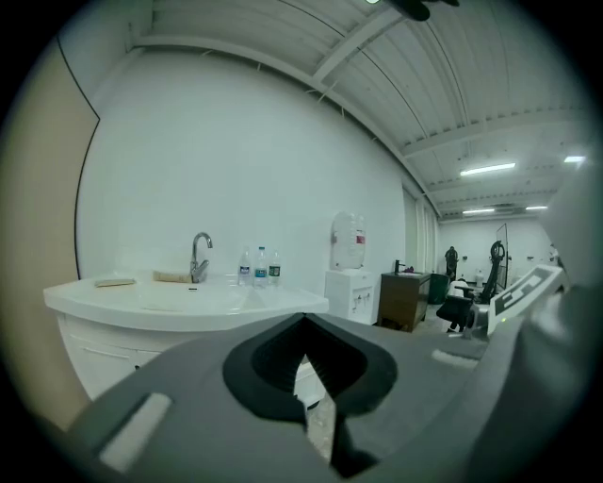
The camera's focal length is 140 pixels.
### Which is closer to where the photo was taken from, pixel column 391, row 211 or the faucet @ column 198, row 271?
That's the faucet @ column 198, row 271.

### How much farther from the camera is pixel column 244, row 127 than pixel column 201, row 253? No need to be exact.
12 centimetres, approximately.

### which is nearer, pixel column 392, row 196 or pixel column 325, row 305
Pixel column 325, row 305 is nearer the lens.

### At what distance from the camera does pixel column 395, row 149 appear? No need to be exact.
Looks like 179 centimetres.

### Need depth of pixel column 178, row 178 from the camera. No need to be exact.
Estimated at 62 centimetres.

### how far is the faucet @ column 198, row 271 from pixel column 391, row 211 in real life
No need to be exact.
About 229 centimetres.

